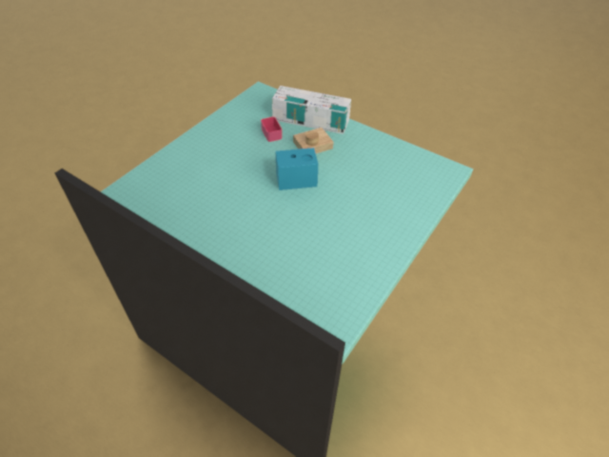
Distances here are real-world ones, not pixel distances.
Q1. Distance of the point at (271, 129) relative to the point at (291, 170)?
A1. About 25.8 cm.

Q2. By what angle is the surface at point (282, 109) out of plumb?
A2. About 0 degrees.

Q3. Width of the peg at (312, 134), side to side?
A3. About 3.5 cm.

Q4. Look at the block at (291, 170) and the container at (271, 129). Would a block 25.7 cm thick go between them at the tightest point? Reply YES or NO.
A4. NO.

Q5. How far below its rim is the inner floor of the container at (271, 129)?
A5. About 3.0 cm.

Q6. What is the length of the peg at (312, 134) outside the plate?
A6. About 2.3 cm.

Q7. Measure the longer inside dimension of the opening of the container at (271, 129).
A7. About 6.4 cm.

